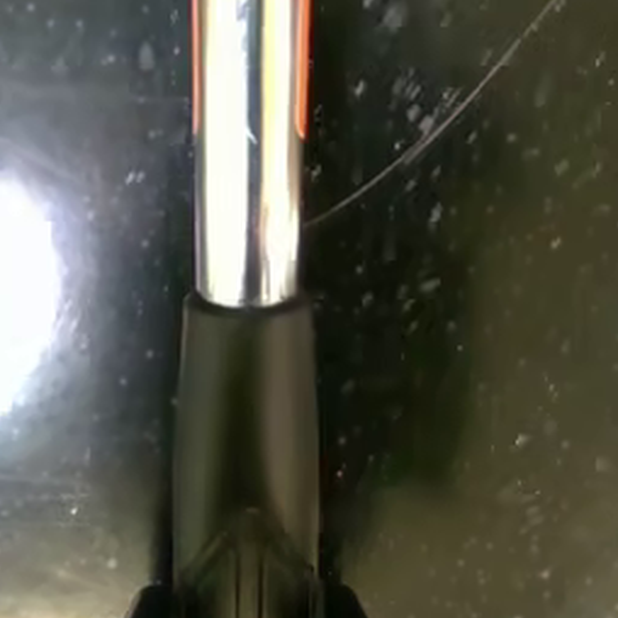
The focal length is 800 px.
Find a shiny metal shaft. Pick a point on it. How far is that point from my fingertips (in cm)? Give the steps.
Where the fingertips would meet: at (243, 600), depth: about 9.9 cm
Shiny metal shaft: at (249, 173), depth: about 7.5 cm
Ahead = object depth - fingertip depth = 7.5 - 9.9 = -2.4 cm
Right of the fingertips: about 0.0 cm
Down from the fingertips: about -4.7 cm
Total distance = sqrt(ahead^2 + right^2 + down^2) = sqrt((-2.4)^2 + 0.0^2 + (-4.7)^2) = 5.3 cm
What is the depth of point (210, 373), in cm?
8.0
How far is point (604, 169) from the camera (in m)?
0.082
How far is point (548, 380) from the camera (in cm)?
8.9
